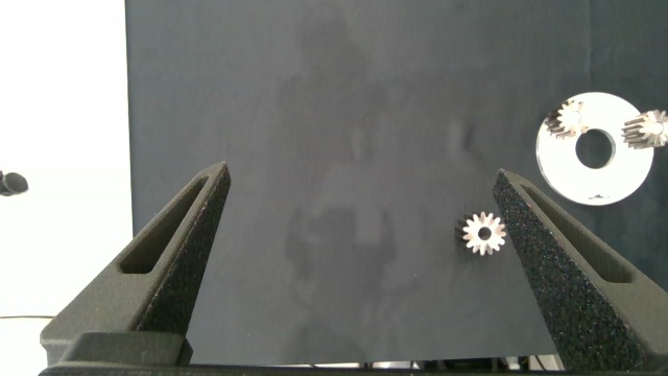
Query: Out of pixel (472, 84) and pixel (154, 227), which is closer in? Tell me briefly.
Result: Pixel (154, 227) is closer to the camera.
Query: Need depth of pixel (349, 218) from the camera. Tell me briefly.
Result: I'd estimate 43.0cm.
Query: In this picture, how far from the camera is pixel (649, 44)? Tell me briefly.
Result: Close to 43.0cm.
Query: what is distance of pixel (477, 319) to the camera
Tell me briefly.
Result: Depth: 42.3cm.
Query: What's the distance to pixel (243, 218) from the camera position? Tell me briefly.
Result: Estimated at 43.2cm.
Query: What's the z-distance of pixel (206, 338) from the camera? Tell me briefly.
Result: The camera is 42.8cm from pixel (206, 338).
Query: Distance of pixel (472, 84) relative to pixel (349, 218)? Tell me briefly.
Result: I get 23.4cm.
